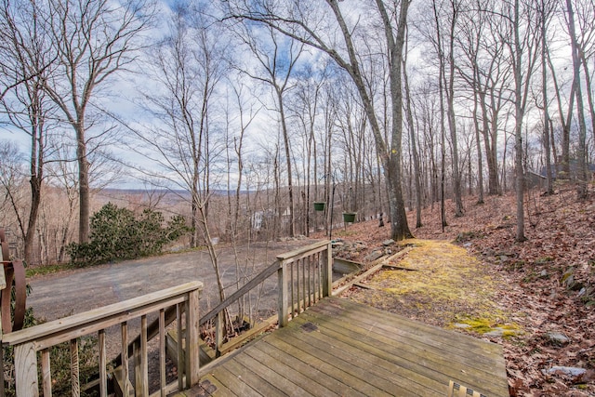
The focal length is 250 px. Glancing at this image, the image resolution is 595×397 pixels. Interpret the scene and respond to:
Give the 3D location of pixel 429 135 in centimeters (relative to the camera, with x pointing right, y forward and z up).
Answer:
(969, 1806, 466)

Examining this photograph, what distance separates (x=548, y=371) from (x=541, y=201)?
29.1ft

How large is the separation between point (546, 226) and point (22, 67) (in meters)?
11.0

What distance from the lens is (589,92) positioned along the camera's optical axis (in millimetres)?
10453

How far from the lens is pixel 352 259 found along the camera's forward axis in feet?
23.7

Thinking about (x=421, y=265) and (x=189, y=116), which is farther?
(x=421, y=265)

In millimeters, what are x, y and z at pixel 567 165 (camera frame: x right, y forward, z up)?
(8019, 7281, 994)

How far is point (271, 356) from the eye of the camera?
92.8 inches

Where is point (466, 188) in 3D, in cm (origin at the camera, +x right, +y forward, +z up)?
(1591, 2312, 96)

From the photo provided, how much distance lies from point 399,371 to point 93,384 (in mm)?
3194

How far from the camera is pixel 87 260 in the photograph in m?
8.64

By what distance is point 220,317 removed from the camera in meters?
2.89

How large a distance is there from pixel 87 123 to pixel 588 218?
1196cm

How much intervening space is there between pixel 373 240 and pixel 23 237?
1311 centimetres

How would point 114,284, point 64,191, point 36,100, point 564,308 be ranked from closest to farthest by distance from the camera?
point 564,308 → point 36,100 → point 114,284 → point 64,191

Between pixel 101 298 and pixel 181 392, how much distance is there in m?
5.17

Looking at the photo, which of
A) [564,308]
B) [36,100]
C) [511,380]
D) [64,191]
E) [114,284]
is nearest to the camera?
[511,380]

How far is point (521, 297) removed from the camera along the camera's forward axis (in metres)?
3.56

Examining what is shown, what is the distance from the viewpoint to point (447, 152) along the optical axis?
18906mm

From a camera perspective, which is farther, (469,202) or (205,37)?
(469,202)

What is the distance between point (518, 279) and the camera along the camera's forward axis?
417cm

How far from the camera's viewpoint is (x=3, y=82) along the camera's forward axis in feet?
13.6

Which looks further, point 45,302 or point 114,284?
point 114,284
